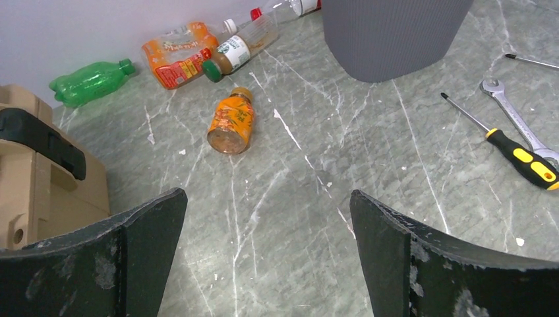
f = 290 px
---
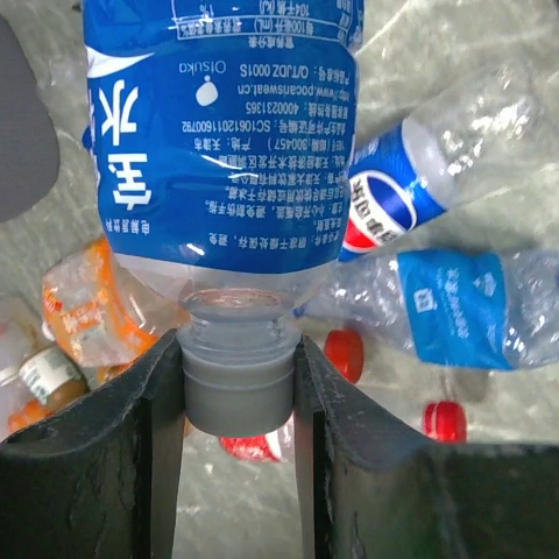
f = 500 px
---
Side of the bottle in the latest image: right.
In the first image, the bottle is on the left.
